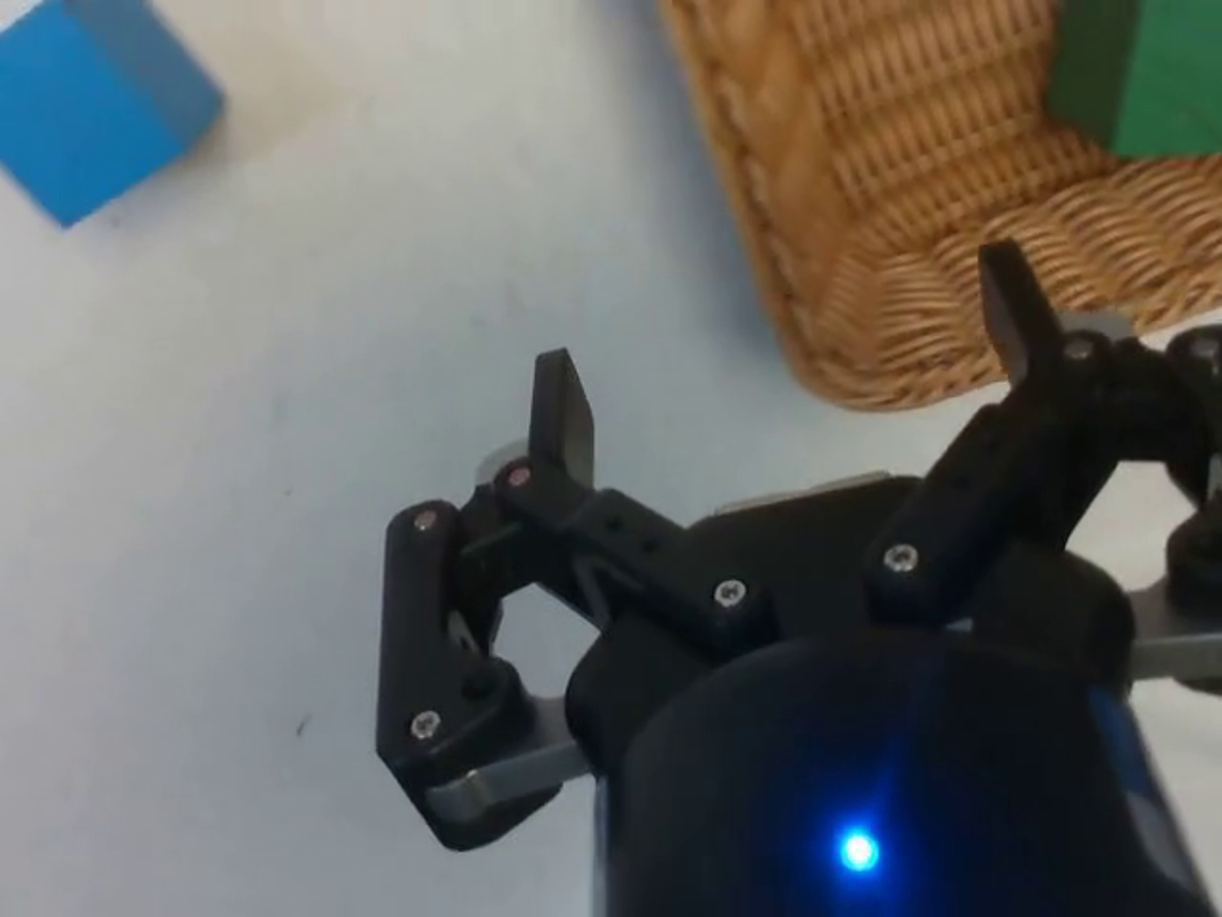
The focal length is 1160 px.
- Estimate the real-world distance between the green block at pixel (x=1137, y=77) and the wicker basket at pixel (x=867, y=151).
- 85 mm
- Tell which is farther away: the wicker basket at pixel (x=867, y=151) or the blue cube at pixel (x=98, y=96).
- the wicker basket
